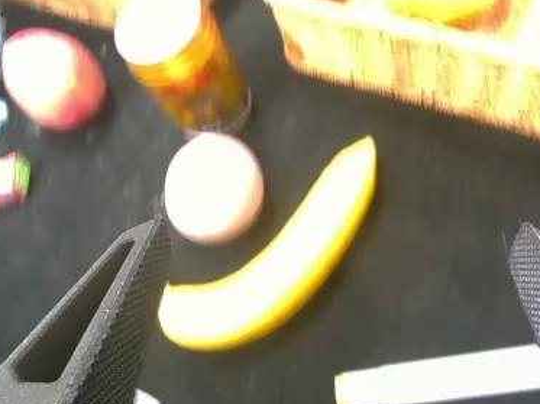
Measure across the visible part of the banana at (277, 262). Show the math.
True span ~ 16.1 cm
Opposite edges: (173, 343), (372, 190)
Span in pixels = sqrt((372 - 173)**2 + (343 - 190)**2) = 251 px
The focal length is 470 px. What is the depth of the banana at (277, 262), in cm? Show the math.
Depth = focal length * true span / span in pixels = 470 * 16.1 / 251 = 30.1 cm
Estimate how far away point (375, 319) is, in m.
0.295
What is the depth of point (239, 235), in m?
0.337
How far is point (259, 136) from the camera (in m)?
0.361
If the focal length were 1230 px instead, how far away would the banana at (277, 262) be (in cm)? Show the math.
Depth = focal length * true span / span in pixels = 1230 * 16.1 / 251 = 78.9 cm
